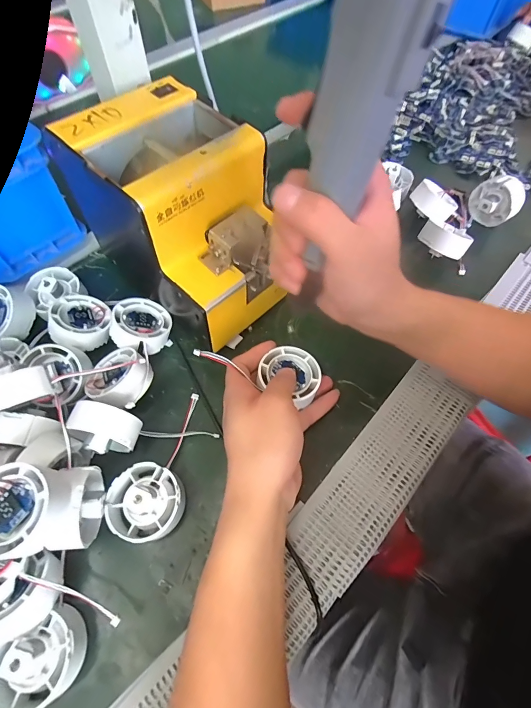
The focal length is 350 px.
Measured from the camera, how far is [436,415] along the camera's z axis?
1.033 ft

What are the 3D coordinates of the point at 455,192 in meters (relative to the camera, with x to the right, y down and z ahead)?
(0.251, -0.213, 0.456)

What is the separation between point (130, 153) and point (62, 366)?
0.626ft

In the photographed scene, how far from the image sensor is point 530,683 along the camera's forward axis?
292mm

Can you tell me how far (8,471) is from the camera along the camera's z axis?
0.22 meters

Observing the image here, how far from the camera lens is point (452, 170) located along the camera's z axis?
0.51 meters

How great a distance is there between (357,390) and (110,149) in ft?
0.97

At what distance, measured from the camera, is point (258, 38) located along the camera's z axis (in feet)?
2.88

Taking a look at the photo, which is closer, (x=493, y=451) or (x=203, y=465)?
(x=203, y=465)

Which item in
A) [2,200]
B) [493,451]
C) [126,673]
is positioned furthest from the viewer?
[493,451]

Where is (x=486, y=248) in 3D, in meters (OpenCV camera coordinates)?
(0.290, -0.139, 0.453)

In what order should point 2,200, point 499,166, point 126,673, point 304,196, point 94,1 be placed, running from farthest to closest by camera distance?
1. point 499,166
2. point 2,200
3. point 94,1
4. point 126,673
5. point 304,196

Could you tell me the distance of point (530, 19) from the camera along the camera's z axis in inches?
24.08

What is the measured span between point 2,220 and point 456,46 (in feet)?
2.72

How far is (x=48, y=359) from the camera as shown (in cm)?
30.1

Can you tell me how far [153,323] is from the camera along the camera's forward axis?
0.33 meters

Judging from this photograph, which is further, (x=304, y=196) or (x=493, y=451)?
(x=493, y=451)

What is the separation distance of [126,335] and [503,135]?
2.040 ft

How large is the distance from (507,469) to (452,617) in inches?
6.98

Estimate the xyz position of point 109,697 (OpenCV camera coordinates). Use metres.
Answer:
(-0.101, 0.222, 0.224)

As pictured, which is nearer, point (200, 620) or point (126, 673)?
point (200, 620)

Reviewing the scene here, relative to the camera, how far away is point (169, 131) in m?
0.30

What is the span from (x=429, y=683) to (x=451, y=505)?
0.582ft
